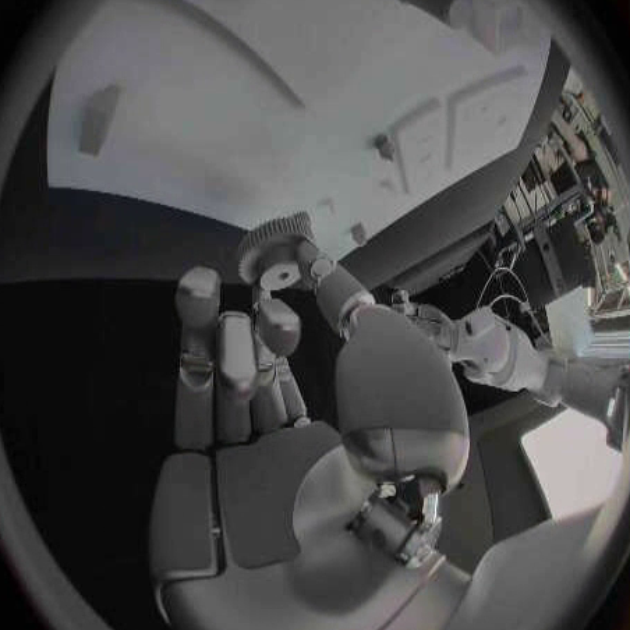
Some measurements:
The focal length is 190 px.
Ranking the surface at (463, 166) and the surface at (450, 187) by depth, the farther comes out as the surface at (450, 187).
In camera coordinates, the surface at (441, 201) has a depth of 27.3 centimetres.
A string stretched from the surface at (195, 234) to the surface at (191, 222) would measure 1.8 centimetres.
